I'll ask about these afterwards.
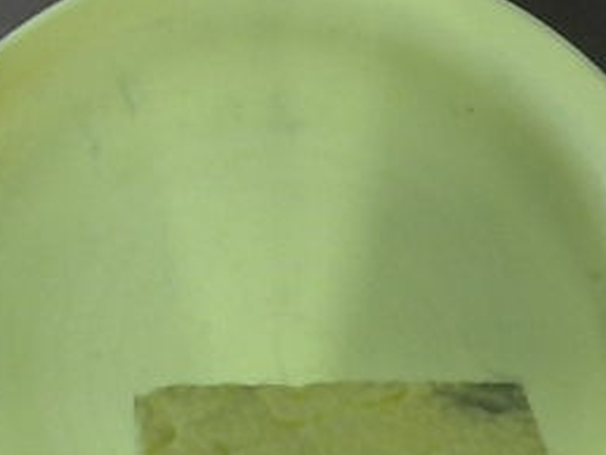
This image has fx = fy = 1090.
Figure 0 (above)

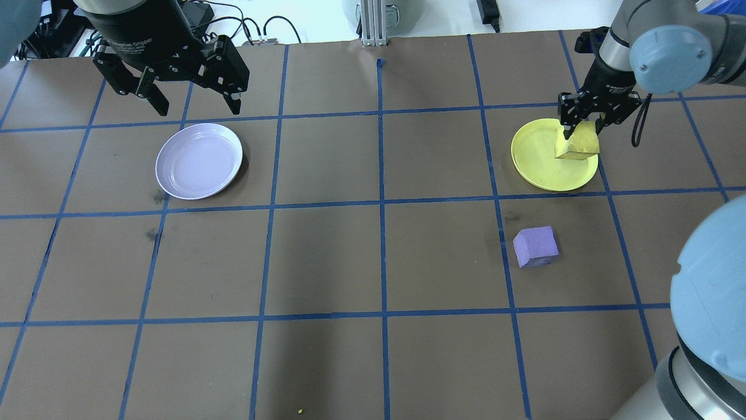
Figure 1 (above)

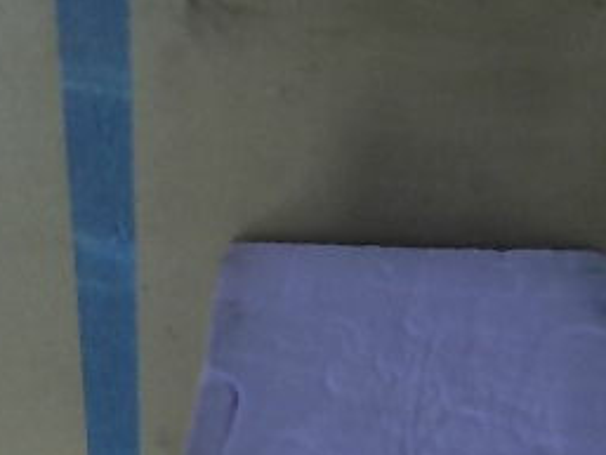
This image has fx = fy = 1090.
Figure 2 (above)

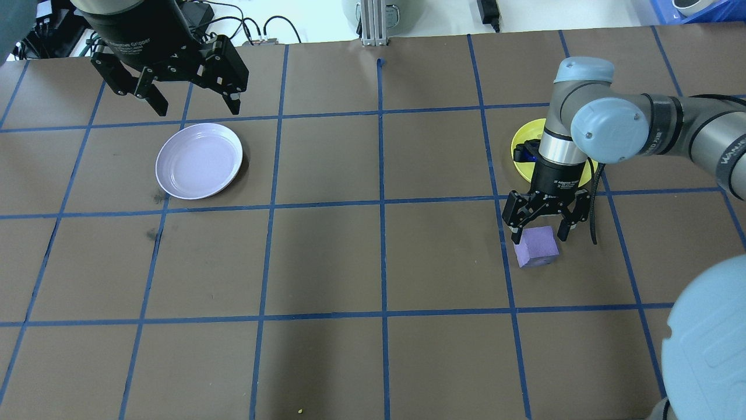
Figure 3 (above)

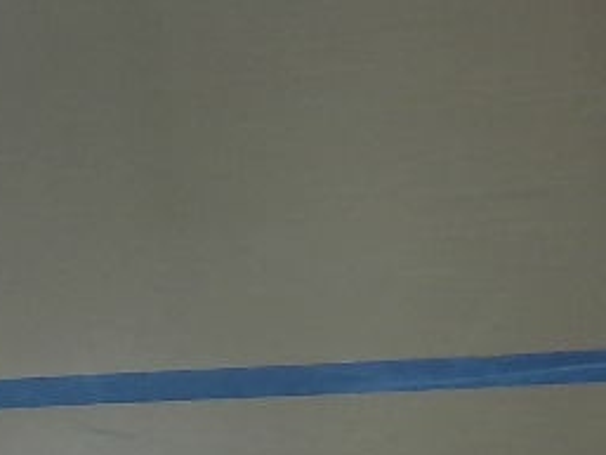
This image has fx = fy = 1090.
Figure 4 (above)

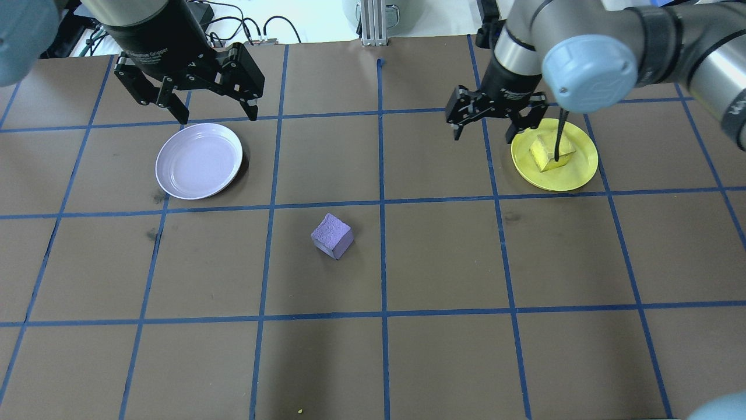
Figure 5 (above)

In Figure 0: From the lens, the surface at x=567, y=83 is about 22cm away.
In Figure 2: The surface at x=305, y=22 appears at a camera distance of 15cm.
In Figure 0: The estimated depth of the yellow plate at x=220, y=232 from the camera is 24cm.
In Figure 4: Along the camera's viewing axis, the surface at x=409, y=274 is 32cm out.
